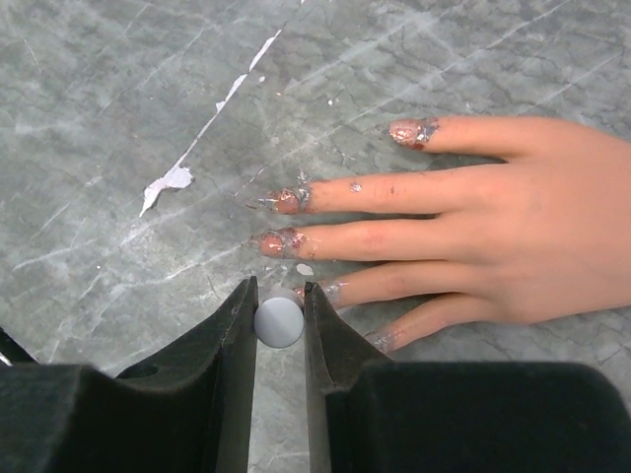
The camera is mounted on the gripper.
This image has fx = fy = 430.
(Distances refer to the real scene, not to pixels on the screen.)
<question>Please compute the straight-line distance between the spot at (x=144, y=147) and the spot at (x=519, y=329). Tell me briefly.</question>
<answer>About 0.204 m apart.</answer>
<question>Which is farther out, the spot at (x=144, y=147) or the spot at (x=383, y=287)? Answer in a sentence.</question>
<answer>The spot at (x=144, y=147), it's more distant.</answer>
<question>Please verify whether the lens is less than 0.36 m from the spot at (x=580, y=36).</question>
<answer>Yep.</answer>
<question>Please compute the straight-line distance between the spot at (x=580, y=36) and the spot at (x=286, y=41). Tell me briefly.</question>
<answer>approx 0.135 m</answer>
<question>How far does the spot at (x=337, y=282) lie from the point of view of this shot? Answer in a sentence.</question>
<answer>The camera is 0.192 m from the spot at (x=337, y=282).</answer>
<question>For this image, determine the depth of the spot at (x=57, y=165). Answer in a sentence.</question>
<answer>The spot at (x=57, y=165) sits about 0.223 m away.</answer>
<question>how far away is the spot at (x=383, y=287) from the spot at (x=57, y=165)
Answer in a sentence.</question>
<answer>They're about 0.182 m apart.</answer>
